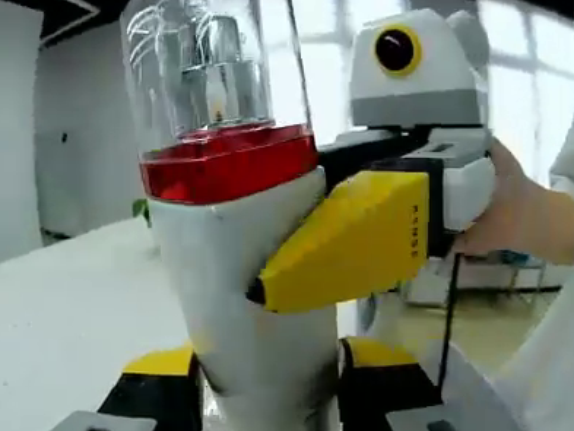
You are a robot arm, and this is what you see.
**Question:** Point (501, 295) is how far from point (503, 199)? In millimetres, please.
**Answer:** Straight line: 2850 millimetres.

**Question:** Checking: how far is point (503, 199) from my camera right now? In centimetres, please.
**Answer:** 15.3 centimetres or so.

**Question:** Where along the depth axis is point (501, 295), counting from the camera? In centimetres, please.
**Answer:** I'd say 222.7 centimetres.

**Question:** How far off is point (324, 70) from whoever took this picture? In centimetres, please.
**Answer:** Around 228.8 centimetres.

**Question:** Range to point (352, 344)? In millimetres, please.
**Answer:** Close to 100 millimetres.

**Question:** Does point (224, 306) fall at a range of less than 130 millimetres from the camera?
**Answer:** Yep.

